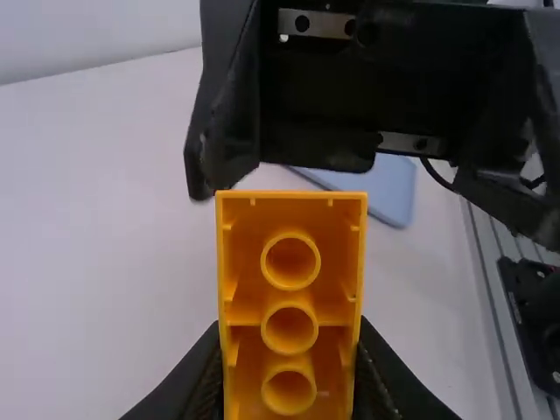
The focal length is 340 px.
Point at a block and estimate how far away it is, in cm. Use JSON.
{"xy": [290, 298], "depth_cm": 7.6}
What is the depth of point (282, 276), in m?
0.075
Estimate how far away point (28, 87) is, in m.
0.436
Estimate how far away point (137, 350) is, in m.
0.252
